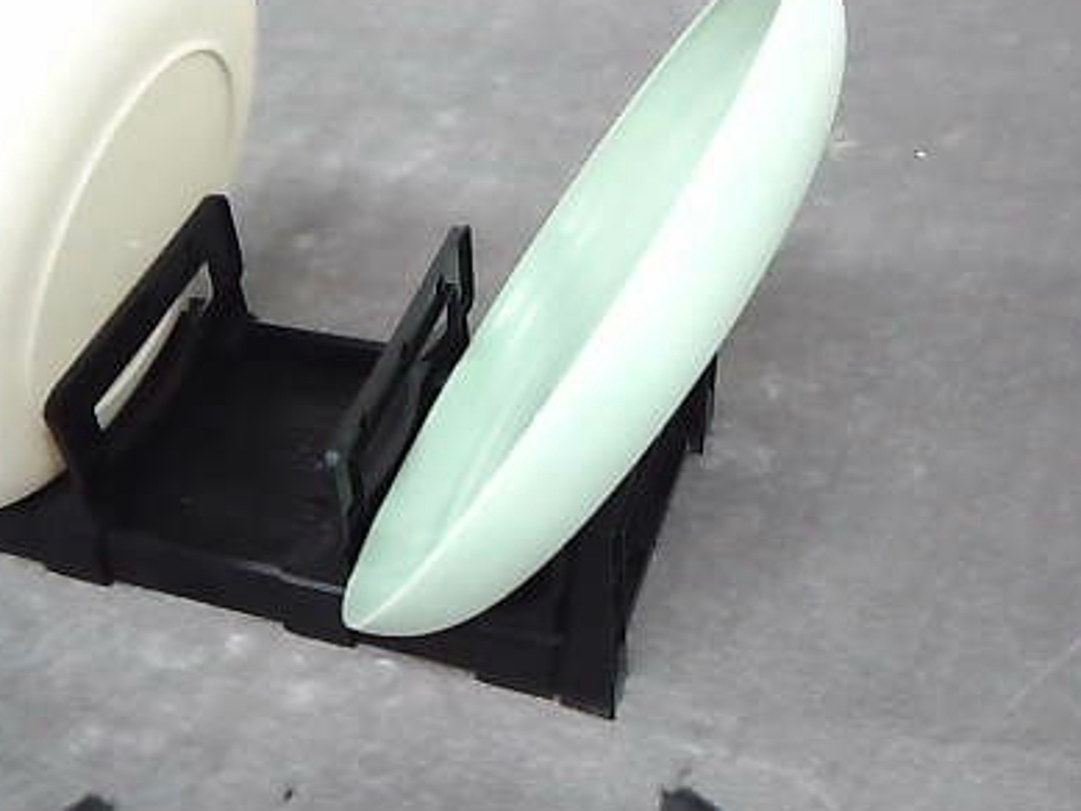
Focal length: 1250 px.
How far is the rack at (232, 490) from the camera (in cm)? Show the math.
Actual size ≈ 12.9 cm
Opposite edges: (112, 578), (209, 199)
Size in the image = sqrt((209 - 112)^2 + (578 - 199)^2) = 391 px
Depth = focal length * actual size / size in the image = 1250 * 12.9 / 391 = 41.2 cm
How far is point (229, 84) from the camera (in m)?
0.396
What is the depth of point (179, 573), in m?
0.395
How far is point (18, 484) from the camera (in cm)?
36.7
